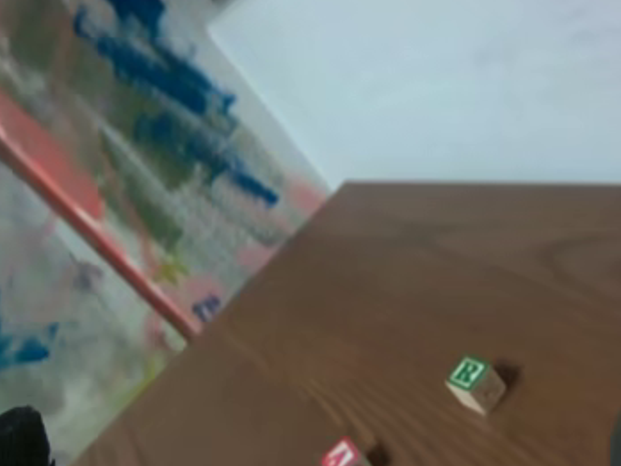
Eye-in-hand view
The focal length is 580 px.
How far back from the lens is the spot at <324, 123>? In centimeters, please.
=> 107.3
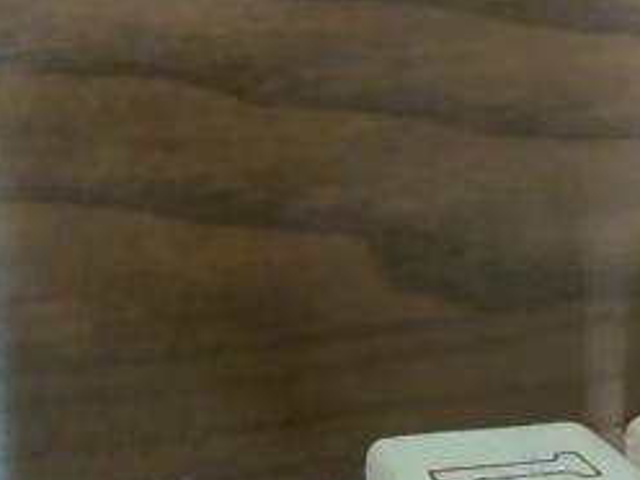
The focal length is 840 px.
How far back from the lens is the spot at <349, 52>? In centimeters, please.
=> 9.9
